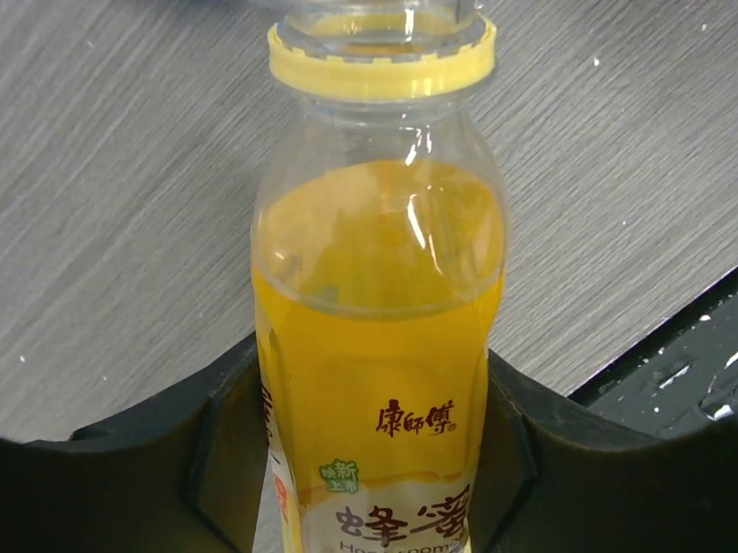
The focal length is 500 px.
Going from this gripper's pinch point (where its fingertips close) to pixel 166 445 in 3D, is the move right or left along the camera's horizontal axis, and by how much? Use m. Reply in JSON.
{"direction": "left", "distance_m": 0.025}

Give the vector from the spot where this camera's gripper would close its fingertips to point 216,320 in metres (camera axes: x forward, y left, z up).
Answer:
(0.115, 0.078, -0.005)

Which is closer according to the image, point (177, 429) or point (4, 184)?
point (177, 429)

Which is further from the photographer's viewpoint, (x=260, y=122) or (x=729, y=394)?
(x=729, y=394)

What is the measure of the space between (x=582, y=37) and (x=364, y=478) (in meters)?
0.224

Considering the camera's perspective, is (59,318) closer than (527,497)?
No

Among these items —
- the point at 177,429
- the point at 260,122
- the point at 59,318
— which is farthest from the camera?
the point at 59,318

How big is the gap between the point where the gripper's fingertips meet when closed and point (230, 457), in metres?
0.060

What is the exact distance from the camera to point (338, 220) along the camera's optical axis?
0.231 ft

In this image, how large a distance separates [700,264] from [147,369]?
29.7 cm

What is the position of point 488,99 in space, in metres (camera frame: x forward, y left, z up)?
(0.234, -0.056, 0.083)

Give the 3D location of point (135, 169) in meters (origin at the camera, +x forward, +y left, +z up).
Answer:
(0.245, 0.115, 0.052)

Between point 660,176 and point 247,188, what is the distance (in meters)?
0.203

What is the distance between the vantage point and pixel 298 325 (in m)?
0.077

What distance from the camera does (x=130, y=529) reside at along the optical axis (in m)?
0.061

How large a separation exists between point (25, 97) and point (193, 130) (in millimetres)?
81

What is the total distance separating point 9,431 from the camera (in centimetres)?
28.2

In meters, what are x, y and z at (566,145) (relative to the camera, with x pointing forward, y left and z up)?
(0.239, -0.095, 0.063)

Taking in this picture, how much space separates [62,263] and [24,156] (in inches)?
2.17

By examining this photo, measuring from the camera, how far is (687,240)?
24.9 cm

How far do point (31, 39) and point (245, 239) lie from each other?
0.133 metres

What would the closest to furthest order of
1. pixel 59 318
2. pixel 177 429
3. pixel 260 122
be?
pixel 177 429, pixel 260 122, pixel 59 318

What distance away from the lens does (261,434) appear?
12.4 centimetres

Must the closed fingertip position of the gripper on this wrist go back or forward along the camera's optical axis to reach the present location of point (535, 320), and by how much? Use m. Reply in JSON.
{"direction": "forward", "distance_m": 0.112}

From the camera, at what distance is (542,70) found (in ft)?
0.757

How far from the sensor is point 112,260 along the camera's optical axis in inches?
10.09

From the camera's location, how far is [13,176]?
0.246 m
